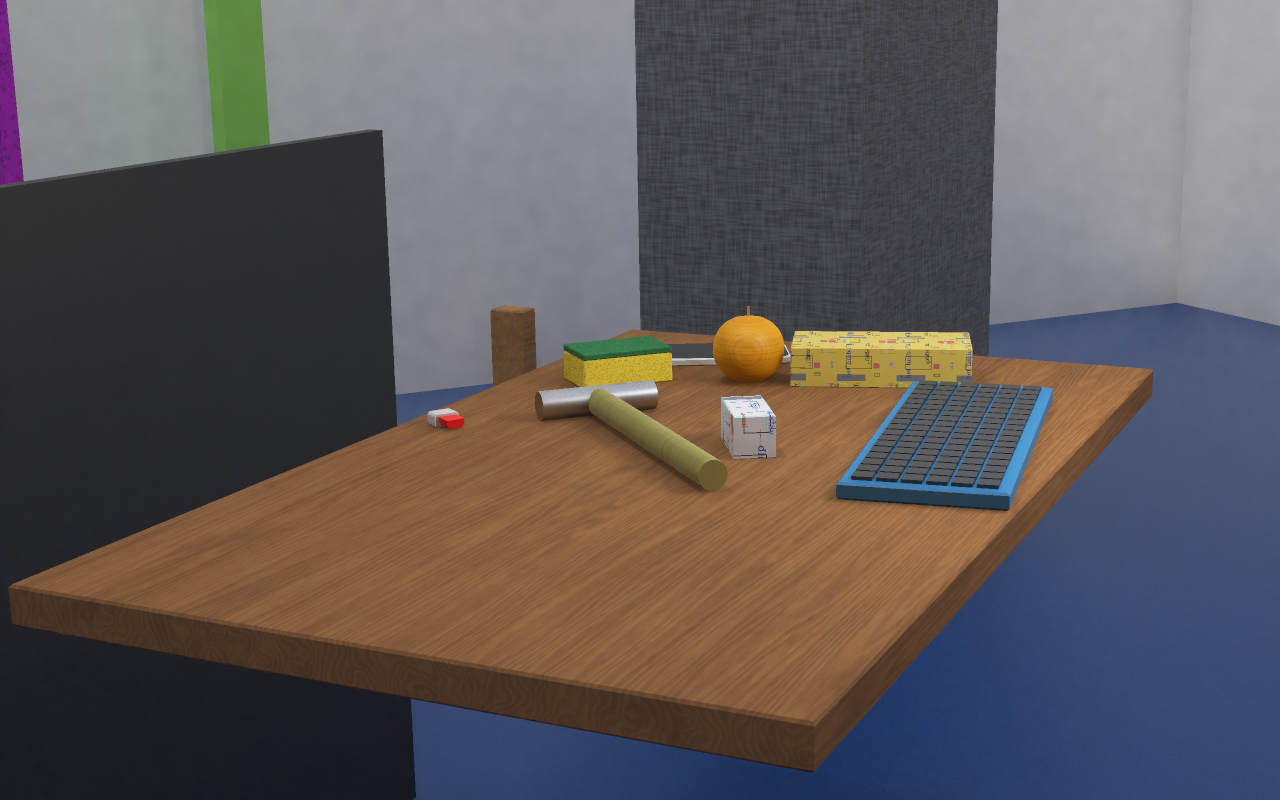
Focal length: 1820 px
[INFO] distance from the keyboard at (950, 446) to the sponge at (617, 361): 0.41 m
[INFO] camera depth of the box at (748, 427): 1.50 m
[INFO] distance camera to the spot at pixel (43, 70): 4.09 m
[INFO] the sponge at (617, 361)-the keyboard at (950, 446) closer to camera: The keyboard
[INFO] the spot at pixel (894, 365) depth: 1.74 m
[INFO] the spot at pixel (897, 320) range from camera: 3.39 m
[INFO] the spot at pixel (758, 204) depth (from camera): 3.24 m
